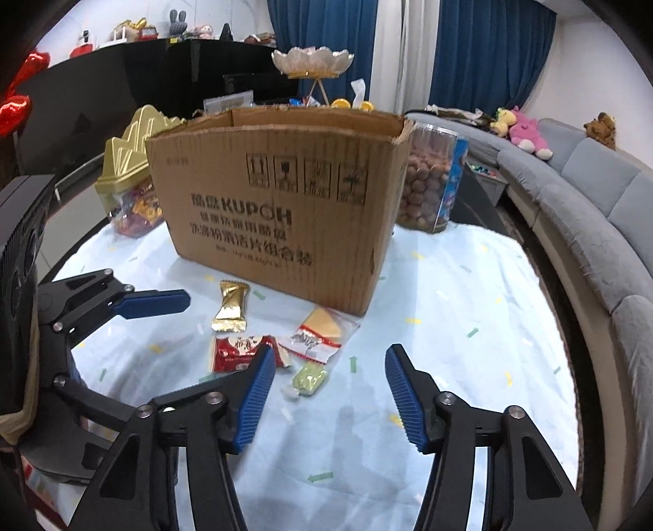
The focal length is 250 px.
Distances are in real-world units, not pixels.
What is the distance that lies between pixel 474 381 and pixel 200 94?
2.01 meters

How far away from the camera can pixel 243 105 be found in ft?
1.67

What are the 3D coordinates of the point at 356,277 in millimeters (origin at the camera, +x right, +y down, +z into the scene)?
(20, -3, 186)

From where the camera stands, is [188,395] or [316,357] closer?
[188,395]

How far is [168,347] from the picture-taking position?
0.18 m

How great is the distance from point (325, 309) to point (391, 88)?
2509 millimetres

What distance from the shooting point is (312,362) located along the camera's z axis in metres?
0.18

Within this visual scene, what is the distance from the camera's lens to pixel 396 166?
128mm

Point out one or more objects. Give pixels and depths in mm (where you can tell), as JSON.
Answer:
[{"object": "gold snack", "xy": [233, 306], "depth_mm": 210}, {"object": "red snack", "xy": [237, 351], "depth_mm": 170}, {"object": "flower-shaped dish", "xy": [312, 61]}, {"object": "small green candy", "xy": [310, 378], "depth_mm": 170}, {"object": "yellow wafer", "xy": [323, 331], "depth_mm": 198}, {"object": "grey sofa", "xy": [591, 213]}]

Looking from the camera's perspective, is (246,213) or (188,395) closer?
(188,395)

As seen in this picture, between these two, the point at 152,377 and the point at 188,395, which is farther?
the point at 152,377

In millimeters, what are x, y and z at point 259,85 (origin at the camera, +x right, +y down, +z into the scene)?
(-564, -1557, 1499)

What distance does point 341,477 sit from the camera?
12.4 centimetres

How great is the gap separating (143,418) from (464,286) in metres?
0.29

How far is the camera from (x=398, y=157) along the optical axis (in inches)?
4.87

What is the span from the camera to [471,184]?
521 mm

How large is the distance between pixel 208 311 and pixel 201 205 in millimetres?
97

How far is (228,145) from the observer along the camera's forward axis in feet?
0.47
